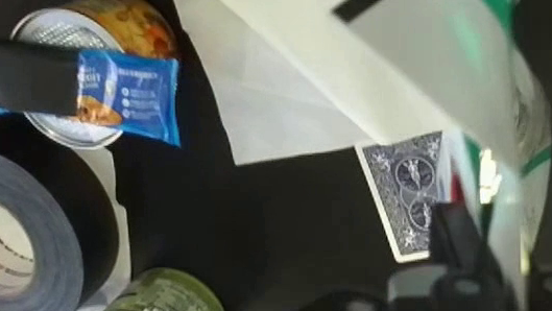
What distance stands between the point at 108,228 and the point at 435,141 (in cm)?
25.1

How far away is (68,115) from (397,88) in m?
0.193

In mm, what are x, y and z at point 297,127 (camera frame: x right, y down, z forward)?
(15, -18, 490)

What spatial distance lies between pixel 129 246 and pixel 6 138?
0.384 feet

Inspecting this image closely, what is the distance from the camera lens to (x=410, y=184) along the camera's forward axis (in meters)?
0.478

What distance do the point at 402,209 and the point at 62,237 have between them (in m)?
0.234

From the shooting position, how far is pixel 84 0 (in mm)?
474

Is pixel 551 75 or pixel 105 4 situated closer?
pixel 551 75

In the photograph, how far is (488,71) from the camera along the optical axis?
0.134 m

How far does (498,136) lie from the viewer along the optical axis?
126mm

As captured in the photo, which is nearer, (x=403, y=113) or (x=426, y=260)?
(x=403, y=113)

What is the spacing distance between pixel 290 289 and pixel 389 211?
10.2 centimetres

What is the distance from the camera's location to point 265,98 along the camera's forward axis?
49.1cm

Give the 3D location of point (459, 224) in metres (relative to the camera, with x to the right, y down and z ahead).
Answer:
(0.037, 0.014, 0.152)

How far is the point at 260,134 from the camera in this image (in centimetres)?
50.3

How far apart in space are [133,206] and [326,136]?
6.48 inches

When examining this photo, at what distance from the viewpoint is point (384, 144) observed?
18.61 inches

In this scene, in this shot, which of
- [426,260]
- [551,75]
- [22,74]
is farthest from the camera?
[426,260]

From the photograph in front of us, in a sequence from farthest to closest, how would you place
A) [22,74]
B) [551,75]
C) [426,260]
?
[426,260]
[22,74]
[551,75]

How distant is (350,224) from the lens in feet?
1.659

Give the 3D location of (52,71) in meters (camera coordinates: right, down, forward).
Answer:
(-0.127, -0.048, 0.451)

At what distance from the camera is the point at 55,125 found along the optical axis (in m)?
0.481
